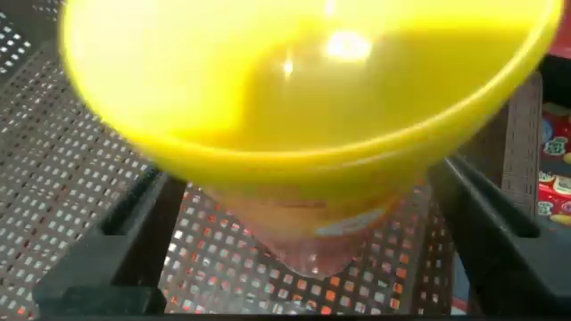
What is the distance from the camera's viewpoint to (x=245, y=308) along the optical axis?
20.5 centimetres

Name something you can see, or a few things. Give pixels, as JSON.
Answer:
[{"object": "yellow lid", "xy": [303, 80]}]

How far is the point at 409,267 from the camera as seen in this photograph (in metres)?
0.203
